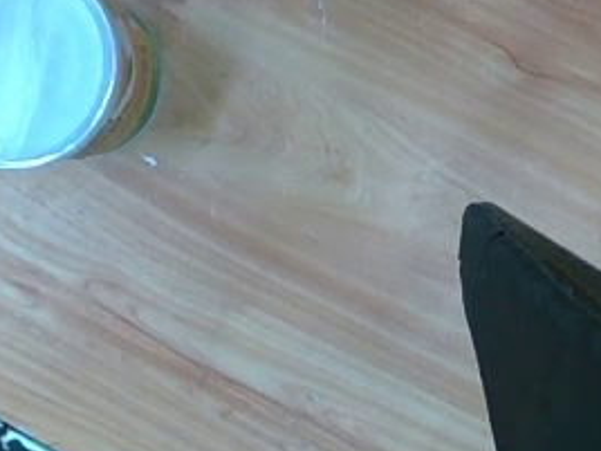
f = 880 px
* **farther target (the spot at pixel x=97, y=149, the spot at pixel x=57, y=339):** The spot at pixel x=57, y=339
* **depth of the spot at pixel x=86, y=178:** 391 millimeters
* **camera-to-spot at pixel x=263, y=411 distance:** 398 millimeters
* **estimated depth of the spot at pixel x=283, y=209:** 388 millimeters
